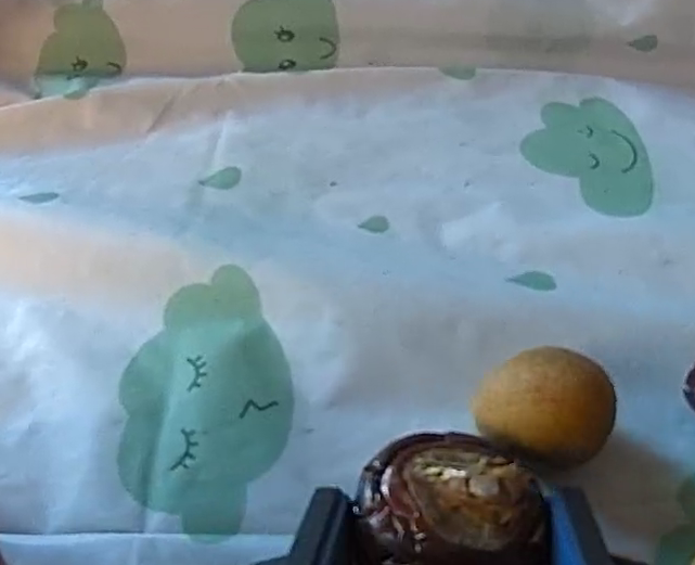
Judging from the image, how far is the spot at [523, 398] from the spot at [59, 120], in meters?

0.208 meters

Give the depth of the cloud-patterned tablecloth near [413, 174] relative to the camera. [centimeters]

20.7 centimeters

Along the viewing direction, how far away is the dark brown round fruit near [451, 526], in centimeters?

10.2 centimeters

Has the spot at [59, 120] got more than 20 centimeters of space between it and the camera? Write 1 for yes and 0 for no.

1

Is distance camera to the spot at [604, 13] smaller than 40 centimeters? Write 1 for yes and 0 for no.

1

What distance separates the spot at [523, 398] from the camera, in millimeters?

123 millimeters

